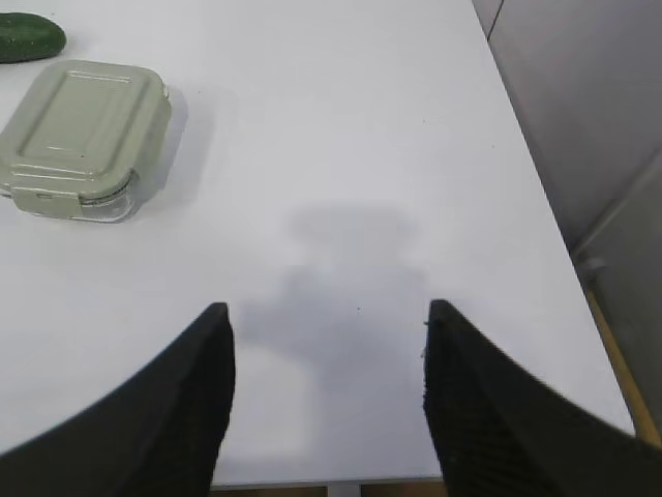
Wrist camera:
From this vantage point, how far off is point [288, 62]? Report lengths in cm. 52.6 centimeters
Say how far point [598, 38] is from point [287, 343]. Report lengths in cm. 42.3 centimeters
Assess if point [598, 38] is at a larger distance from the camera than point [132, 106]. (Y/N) Y
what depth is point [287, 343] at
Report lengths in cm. 35.3 centimeters
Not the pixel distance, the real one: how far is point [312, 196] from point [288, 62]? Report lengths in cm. 17.6 centimeters
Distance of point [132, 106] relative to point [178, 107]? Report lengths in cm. 9.3 centimeters
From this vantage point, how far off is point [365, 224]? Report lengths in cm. 41.9 centimeters
